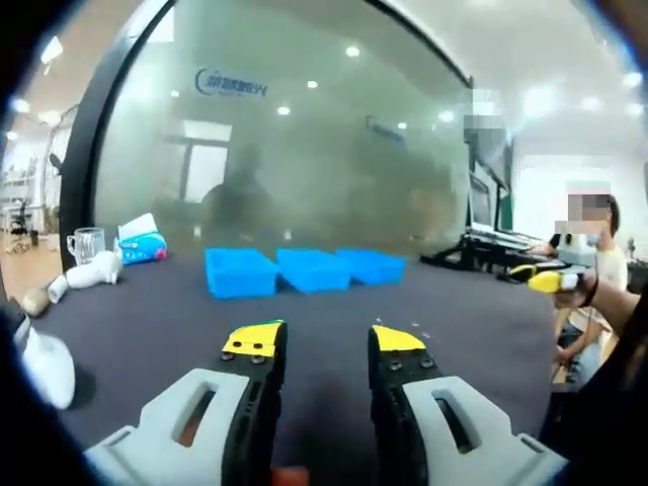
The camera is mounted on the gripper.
Q: Which is closer to where the photo was taken from, the surface at (233, 232) or the surface at (375, 79)? Answer in JSON.
A: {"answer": "surface at (233, 232)"}
